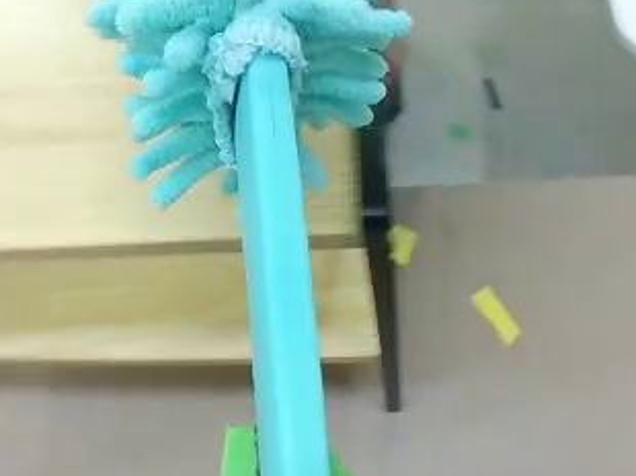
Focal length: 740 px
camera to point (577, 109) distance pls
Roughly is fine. Somewhere near 65 in.
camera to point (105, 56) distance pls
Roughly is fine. Somewhere near 13 in.
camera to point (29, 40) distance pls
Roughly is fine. Somewhere near 13 in.
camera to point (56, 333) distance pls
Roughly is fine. Somewhere near 19 in.
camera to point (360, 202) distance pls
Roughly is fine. Somewhere near 11 in.
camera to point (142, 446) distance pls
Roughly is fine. Somewhere near 24 in.
